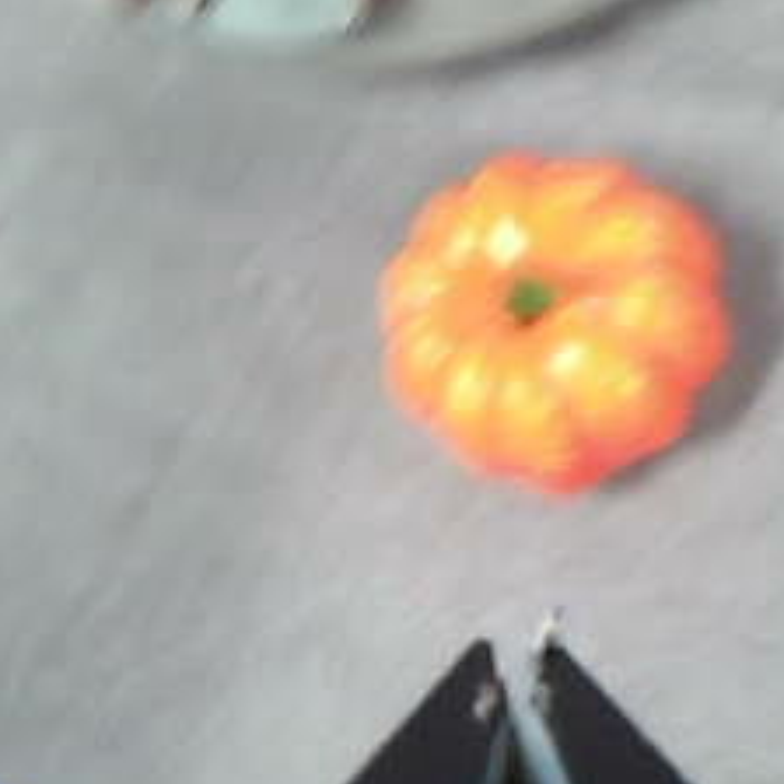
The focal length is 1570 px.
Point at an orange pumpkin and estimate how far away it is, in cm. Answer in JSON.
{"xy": [551, 320], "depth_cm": 36.2}
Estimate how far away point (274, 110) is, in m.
0.470
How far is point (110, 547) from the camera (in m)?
0.433
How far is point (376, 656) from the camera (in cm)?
40.1
